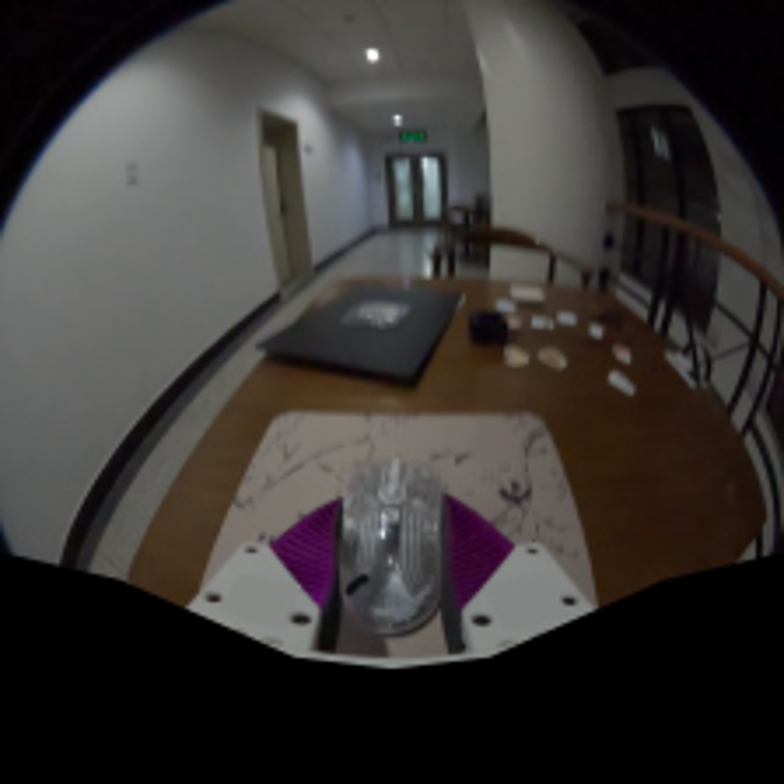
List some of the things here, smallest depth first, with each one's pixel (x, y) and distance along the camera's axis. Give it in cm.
1. beige mouse pad: [509, 467]; 23.0 cm
2. beige shell: [512, 355]; 37.5 cm
3. small black box: [488, 327]; 38.6 cm
4. black laptop: [369, 330]; 41.9 cm
5. brown door: [281, 141]; 241.2 cm
6. brown door: [414, 183]; 550.8 cm

